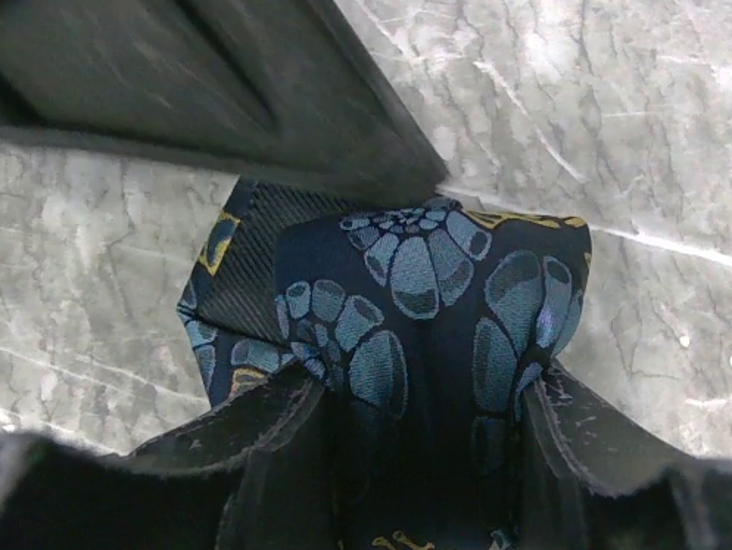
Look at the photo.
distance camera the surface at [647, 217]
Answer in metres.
0.161 m
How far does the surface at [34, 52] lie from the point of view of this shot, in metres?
0.120 m
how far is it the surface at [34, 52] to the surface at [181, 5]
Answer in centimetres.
2.7 cm
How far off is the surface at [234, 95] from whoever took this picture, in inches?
4.9 in
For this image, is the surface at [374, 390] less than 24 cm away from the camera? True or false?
True
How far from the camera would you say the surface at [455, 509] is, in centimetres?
12.2 cm
